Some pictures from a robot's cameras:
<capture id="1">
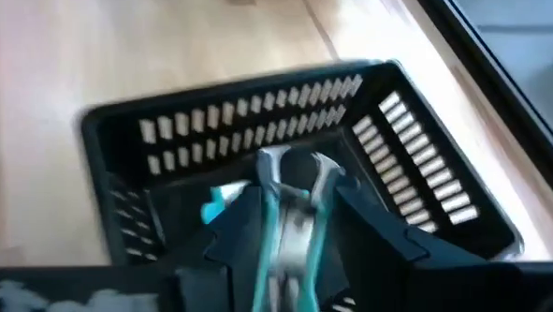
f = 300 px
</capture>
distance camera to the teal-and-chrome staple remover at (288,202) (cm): 13
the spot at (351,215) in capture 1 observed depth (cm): 9
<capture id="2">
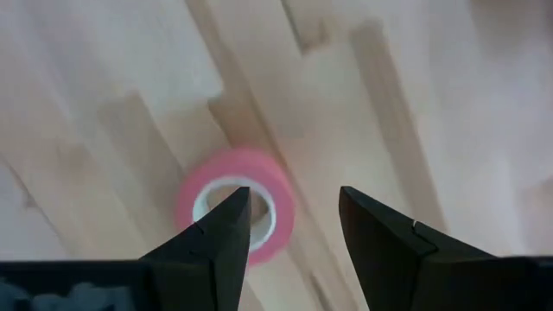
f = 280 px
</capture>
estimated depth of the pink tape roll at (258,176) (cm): 14
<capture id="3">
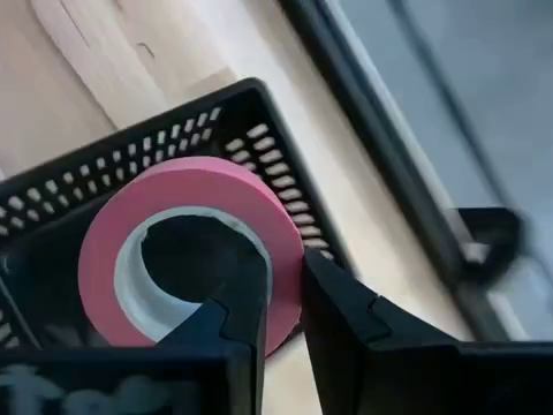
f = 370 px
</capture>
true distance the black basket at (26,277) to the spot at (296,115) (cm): 17
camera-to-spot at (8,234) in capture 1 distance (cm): 13
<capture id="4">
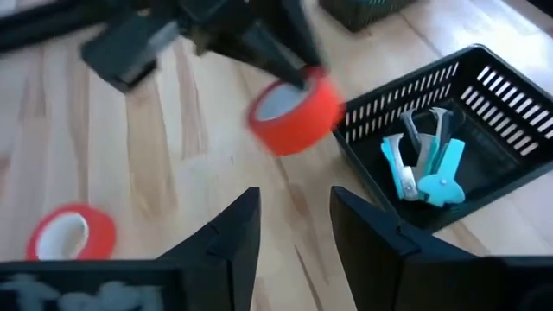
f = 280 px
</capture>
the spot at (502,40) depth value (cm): 31
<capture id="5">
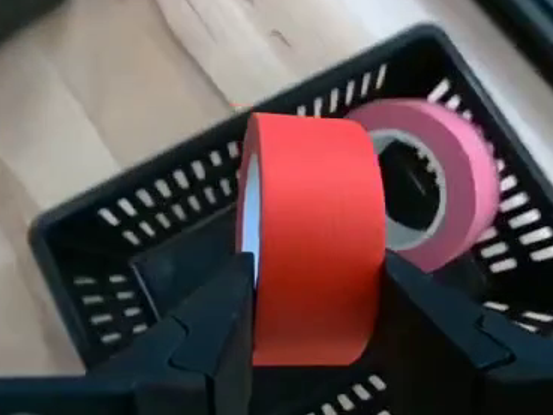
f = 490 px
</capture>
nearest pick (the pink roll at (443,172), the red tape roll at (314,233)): red tape roll
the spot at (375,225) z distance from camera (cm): 9
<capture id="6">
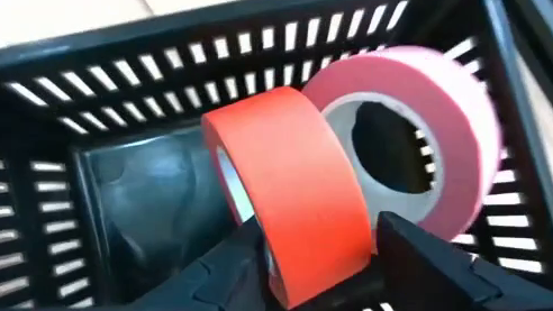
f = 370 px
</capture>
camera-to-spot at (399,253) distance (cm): 9
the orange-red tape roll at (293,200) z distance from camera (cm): 8
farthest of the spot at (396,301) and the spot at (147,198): spot at (147,198)
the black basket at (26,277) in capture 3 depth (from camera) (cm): 17
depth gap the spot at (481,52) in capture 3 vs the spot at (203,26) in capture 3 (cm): 144
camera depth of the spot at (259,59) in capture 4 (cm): 17
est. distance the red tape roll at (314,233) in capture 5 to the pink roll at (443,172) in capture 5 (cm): 8
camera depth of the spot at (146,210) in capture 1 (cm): 14
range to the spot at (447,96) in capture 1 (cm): 26
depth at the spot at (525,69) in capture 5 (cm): 23
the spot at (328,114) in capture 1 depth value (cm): 18
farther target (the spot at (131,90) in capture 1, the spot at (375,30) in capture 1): spot at (375,30) in capture 1
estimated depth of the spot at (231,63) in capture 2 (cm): 15
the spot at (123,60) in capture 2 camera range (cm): 15
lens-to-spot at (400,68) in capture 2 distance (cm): 15
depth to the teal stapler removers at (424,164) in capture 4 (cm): 22
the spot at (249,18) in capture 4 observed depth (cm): 16
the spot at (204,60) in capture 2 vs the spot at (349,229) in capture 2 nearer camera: spot at (349,229) in capture 2
